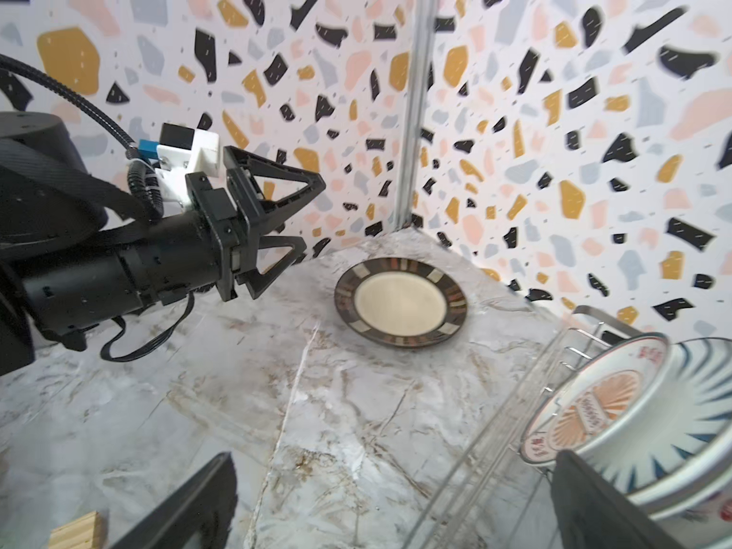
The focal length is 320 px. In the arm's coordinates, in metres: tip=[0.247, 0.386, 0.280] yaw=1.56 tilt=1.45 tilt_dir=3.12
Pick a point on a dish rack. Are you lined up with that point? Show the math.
Dish rack: at (493, 425)
Where the gripper would land if it went straight down: below the picture
Offset right in the picture ~ 0.152 m
Offset up in the picture ~ 0.192 m
Picture right, in the arm's axes = (cos(yaw), sin(yaw)) = (cos(1.56), sin(1.56)) = (0.011, 1.000)
Picture up, in the arm's axes = (-sin(yaw), cos(yaw)) = (-1.000, 0.011)
Move = offset right * picture right + offset up * picture up = 0.152 * (0.011, 1.000) + 0.192 * (-1.000, 0.011) = (-0.190, 0.154) m
New position = tip + move = (0.247, 0.386) + (-0.190, 0.154) = (0.057, 0.540) m
Distance to move = sqrt((-0.190)**2 + 0.154**2) = 0.245 m
Lined up (within 0.02 m)? 0.245 >= 0.02, so no
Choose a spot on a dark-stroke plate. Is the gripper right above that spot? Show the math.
Dark-stroke plate: at (704, 378)
Where the gripper would land if it went straight down: below the picture
Offset right in the picture ~ 0.262 m
Offset up in the picture ~ 0.122 m
Picture right, in the arm's axes = (cos(yaw), sin(yaw)) = (cos(1.56), sin(1.56)) = (0.011, 1.000)
Picture up, in the arm's axes = (-sin(yaw), cos(yaw)) = (-1.000, 0.011)
Move = offset right * picture right + offset up * picture up = 0.262 * (0.011, 1.000) + 0.122 * (-1.000, 0.011) = (-0.119, 0.263) m
New position = tip + move = (0.247, 0.386) + (-0.119, 0.263) = (0.128, 0.649) m
Distance to move = sqrt((-0.119)**2 + 0.263**2) = 0.289 m
Lined up (within 0.02 m)? 0.289 >= 0.02, so no
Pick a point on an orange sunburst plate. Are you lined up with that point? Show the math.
Orange sunburst plate: at (594, 402)
Where the gripper would land if it went straight down: below the picture
Offset right in the picture ~ 0.232 m
Offset up in the picture ~ 0.166 m
Picture right, in the arm's axes = (cos(yaw), sin(yaw)) = (cos(1.56), sin(1.56)) = (0.011, 1.000)
Picture up, in the arm's axes = (-sin(yaw), cos(yaw)) = (-1.000, 0.011)
Move = offset right * picture right + offset up * picture up = 0.232 * (0.011, 1.000) + 0.166 * (-1.000, 0.011) = (-0.163, 0.234) m
New position = tip + move = (0.247, 0.386) + (-0.163, 0.234) = (0.084, 0.620) m
Distance to move = sqrt((-0.163)**2 + 0.234**2) = 0.285 m
Lined up (within 0.02 m)? 0.285 >= 0.02, so no
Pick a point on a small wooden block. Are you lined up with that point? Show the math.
Small wooden block: at (75, 542)
Where the gripper would land if it went straight down: below the picture
Offset right in the picture ~ -0.245 m
Offset up in the picture ~ 0.063 m
Picture right, in the arm's axes = (cos(yaw), sin(yaw)) = (cos(1.56), sin(1.56)) = (0.011, 1.000)
Picture up, in the arm's axes = (-sin(yaw), cos(yaw)) = (-1.000, 0.011)
Move = offset right * picture right + offset up * picture up = -0.245 * (0.011, 1.000) + 0.063 * (-1.000, 0.011) = (-0.066, -0.244) m
New position = tip + move = (0.247, 0.386) + (-0.066, -0.244) = (0.181, 0.142) m
Distance to move = sqrt((-0.066)**2 + (-0.244)**2) = 0.253 m
Lined up (within 0.02 m)? 0.253 >= 0.02, so no
